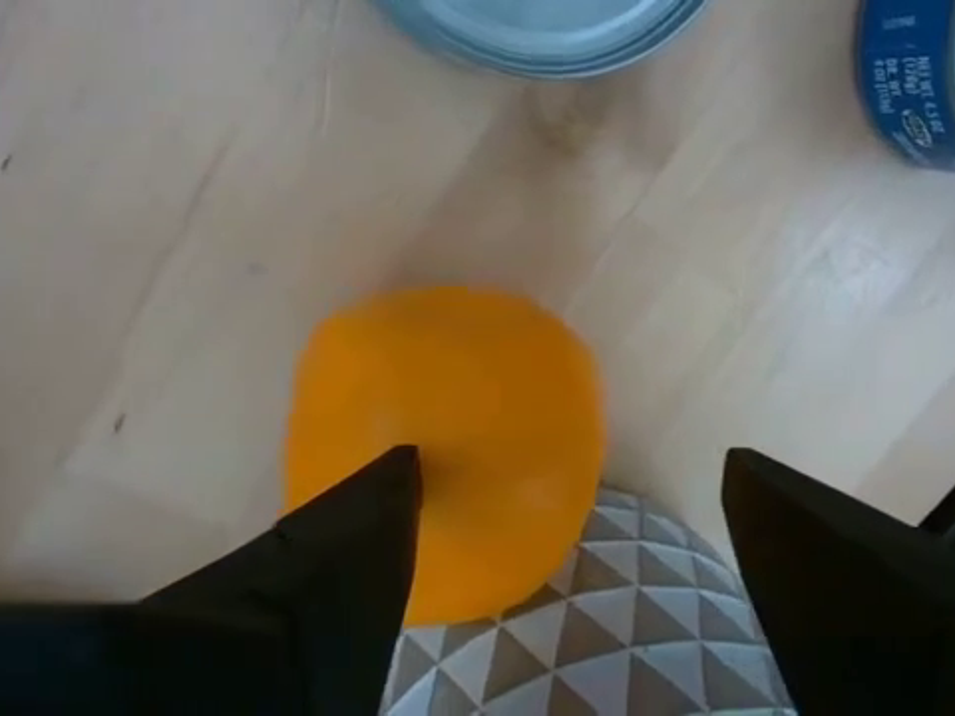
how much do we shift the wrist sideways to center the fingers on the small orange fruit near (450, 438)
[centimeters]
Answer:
Left by 2.0 centimeters.
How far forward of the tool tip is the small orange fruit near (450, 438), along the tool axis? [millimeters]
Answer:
6 millimeters.
